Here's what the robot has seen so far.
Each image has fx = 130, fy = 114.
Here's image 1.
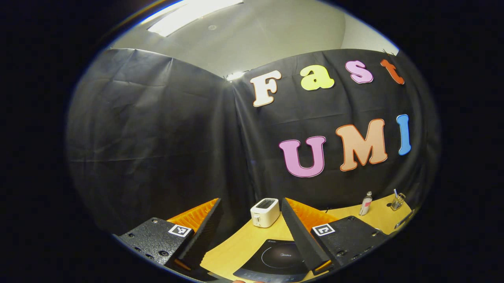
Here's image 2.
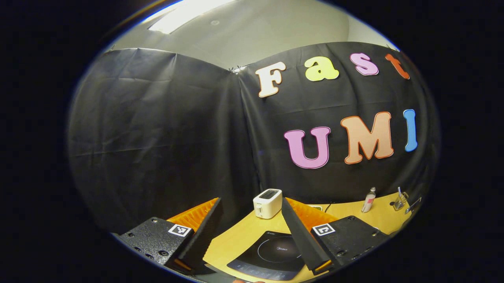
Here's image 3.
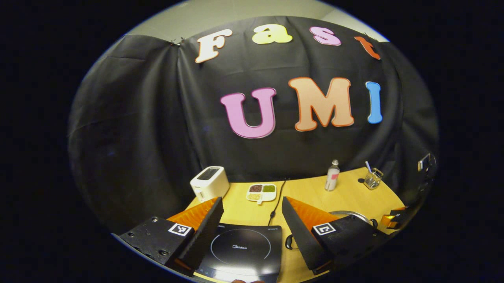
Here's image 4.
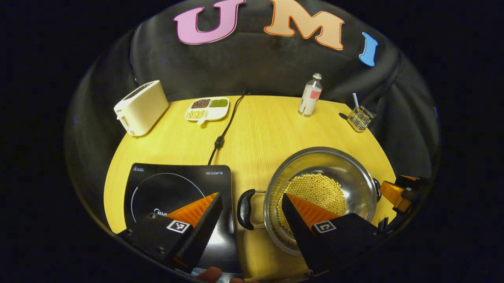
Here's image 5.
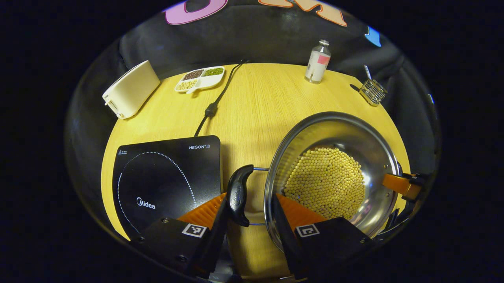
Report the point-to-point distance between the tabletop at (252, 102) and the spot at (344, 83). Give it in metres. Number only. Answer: 0.426
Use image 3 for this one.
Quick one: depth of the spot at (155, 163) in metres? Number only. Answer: 0.472
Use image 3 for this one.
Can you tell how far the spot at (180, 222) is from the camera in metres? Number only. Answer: 0.076
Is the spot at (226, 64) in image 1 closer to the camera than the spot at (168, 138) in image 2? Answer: no
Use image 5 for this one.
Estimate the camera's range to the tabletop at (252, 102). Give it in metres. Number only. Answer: 0.286
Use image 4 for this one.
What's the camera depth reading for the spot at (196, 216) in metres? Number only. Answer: 0.087
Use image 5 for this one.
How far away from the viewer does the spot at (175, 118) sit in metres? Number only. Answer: 0.270
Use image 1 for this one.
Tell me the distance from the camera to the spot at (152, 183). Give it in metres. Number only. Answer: 0.349
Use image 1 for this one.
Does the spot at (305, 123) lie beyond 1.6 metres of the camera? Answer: no
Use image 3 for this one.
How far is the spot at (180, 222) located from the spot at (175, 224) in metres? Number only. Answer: 0.014
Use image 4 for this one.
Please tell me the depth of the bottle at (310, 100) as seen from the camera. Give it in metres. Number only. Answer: 0.382
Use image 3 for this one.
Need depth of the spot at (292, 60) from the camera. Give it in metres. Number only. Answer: 0.482
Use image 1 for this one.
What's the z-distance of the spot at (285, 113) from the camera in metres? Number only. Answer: 0.789
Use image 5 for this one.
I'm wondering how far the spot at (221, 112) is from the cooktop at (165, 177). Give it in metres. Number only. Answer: 0.192
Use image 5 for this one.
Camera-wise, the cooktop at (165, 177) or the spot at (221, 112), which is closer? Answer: cooktop at (165, 177)
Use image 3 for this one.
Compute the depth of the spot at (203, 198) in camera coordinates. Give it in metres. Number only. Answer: 0.541
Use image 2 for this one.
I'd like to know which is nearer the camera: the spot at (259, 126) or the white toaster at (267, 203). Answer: white toaster at (267, 203)
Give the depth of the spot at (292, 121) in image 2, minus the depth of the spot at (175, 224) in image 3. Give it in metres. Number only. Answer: 0.713
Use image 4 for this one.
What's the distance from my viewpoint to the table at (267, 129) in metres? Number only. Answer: 0.386
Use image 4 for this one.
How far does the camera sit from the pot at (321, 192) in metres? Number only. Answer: 0.227
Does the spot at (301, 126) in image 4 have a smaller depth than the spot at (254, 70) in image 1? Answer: yes
